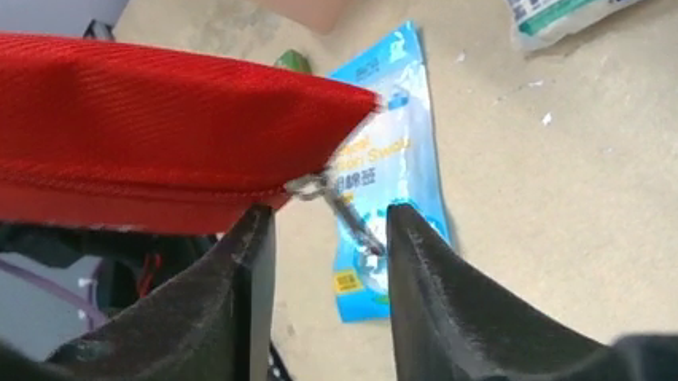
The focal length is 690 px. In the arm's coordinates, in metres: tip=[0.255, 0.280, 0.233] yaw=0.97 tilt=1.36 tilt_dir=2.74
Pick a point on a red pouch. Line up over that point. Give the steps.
Red pouch: at (18, 128)
Where the gripper would land: (330, 214)
Error right in the image ≈ -0.017 m
Error up in the image ≈ 0.007 m
Image right, in the arm's axes = (cos(yaw), sin(yaw)) = (cos(0.97), sin(0.97)) = (0.565, 0.825)
Image up, in the arm's axes = (-sin(yaw), cos(yaw)) = (-0.825, 0.565)
Move = error right × image right + error up × image up = -0.017 × (0.565, 0.825) + 0.007 × (-0.825, 0.565) = (-0.015, -0.010) m
New position = tip + move = (0.255, 0.280) + (-0.015, -0.010) = (0.240, 0.270) m
Length of the move = √((-0.015)² + (-0.010)²) = 0.018 m
Lined up already (within 0.02 m)? 0.018 < 0.02, so yes
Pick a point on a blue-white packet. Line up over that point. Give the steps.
Blue-white packet: at (382, 164)
Where the gripper would land: (330, 214)
Error right in the image ≈ -0.150 m, after correcting for the viewing angle (in raw pixels, the point is right of the landing spot)
Error up in the image ≈ 0.102 m
Image right, in the arm's axes = (cos(yaw), sin(yaw)) = (cos(0.97), sin(0.97)) = (0.565, 0.825)
Image up, in the arm's axes = (-sin(yaw), cos(yaw)) = (-0.825, 0.565)
Move = error right × image right + error up × image up = -0.150 × (0.565, 0.825) + 0.102 × (-0.825, 0.565) = (-0.169, -0.066) m
New position = tip + move = (0.255, 0.280) + (-0.169, -0.066) = (0.086, 0.214) m
Length of the move = √((-0.169)² + (-0.066)²) = 0.181 m
Lined up already (within 0.02 m)? 0.181 ≥ 0.02, so no
